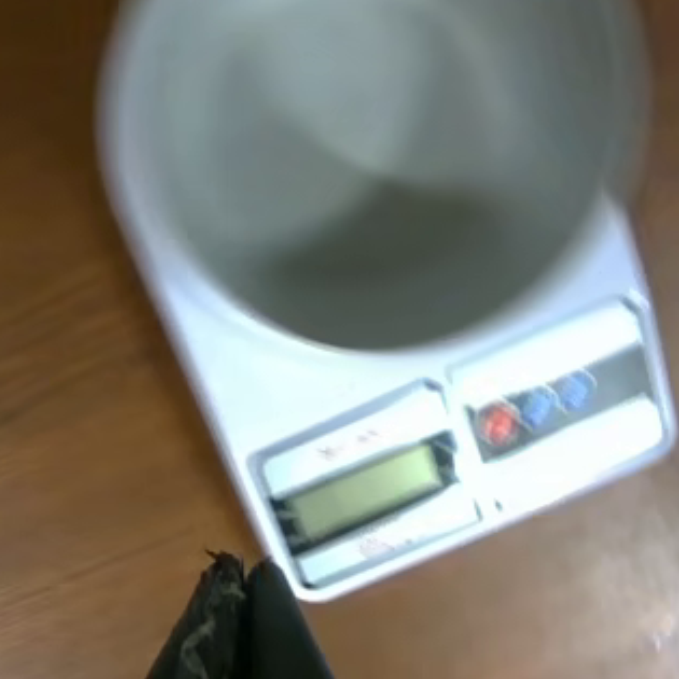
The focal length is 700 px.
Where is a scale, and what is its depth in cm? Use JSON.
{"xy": [373, 115], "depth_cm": 20.5}
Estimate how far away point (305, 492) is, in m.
0.238
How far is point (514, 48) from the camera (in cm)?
19.0
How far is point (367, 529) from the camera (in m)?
0.244
